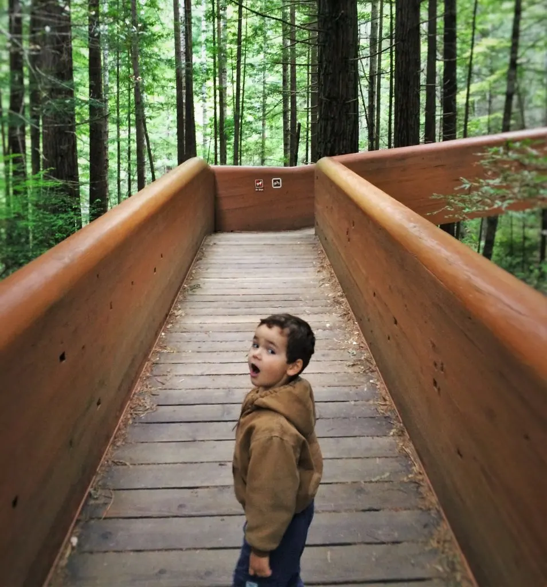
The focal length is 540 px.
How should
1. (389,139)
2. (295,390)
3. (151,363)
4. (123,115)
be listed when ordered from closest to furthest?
(295,390) → (151,363) → (389,139) → (123,115)

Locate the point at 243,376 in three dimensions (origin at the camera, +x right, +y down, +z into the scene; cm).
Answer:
(-20, 56, 368)

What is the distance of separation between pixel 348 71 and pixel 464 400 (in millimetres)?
6974

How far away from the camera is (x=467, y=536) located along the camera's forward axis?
208 centimetres

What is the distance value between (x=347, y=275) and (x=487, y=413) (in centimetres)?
321

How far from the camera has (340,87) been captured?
800 cm

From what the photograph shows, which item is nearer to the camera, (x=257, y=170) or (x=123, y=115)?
(x=257, y=170)

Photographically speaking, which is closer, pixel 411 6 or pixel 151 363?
pixel 151 363

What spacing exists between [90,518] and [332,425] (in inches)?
54.2

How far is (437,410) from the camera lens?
242 centimetres

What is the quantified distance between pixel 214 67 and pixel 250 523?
1711cm

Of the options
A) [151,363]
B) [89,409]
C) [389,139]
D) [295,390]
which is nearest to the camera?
[295,390]

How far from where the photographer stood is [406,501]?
248 cm

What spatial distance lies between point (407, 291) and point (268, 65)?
62.1 feet

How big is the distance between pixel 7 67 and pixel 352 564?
7.13 feet

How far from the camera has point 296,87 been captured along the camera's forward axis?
19.4 meters

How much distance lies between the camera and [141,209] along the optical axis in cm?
372

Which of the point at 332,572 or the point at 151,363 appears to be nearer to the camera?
the point at 332,572

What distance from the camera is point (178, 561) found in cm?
215

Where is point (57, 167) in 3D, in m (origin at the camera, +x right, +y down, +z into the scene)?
(-1.75, -1.02, 4.39)

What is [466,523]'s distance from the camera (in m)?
2.09

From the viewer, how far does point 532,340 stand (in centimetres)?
151

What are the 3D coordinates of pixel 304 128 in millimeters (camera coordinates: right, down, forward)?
(1465, -7901, 25969)
